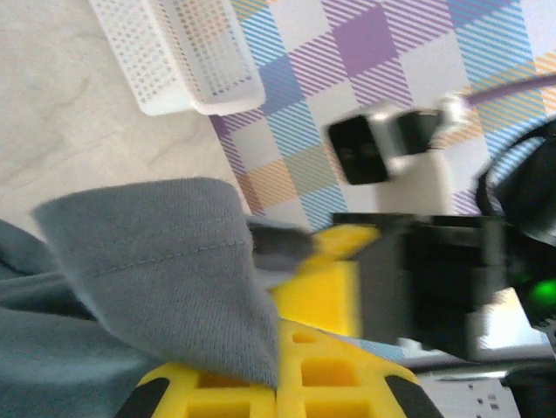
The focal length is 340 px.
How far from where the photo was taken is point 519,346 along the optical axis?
2.277 feet

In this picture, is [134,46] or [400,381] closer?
[400,381]

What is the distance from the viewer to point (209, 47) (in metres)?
0.62

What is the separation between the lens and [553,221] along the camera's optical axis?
190 millimetres

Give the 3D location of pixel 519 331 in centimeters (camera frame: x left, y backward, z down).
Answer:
(-48.3, -68.5, 24.5)

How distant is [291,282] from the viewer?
15.2 cm

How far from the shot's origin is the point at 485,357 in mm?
713

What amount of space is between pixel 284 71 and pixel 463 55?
300 millimetres

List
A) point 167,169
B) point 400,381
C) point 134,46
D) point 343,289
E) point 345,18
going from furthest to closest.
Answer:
1. point 345,18
2. point 167,169
3. point 134,46
4. point 343,289
5. point 400,381

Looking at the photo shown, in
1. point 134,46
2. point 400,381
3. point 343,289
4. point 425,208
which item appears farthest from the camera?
point 134,46

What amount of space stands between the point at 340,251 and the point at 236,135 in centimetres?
58.9

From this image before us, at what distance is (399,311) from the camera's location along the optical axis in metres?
0.17

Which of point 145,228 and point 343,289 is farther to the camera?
point 343,289

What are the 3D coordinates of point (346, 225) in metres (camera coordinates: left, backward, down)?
(-0.043, -0.216, 0.010)

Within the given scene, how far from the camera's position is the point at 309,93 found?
642 millimetres

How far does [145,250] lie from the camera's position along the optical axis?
71 mm

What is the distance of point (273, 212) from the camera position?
0.75m

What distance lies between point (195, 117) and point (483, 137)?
492mm

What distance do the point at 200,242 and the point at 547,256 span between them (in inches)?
9.47

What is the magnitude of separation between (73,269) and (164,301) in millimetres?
20

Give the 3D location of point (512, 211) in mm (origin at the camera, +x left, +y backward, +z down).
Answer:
(-141, -205, 1)

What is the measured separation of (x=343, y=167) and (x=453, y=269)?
8.4 cm

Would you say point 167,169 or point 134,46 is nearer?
point 134,46
